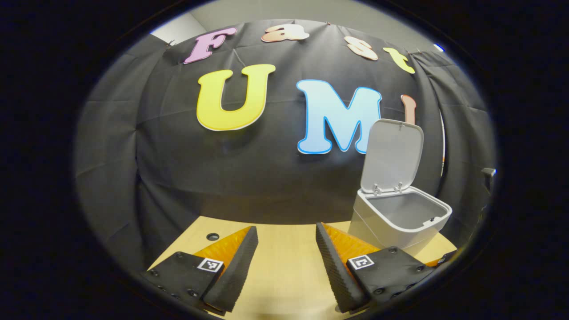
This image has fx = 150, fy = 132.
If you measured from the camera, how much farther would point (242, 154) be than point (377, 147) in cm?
18.1cm.
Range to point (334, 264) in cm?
6.5cm.
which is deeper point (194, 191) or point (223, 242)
Point (194, 191).
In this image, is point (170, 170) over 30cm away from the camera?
Yes.
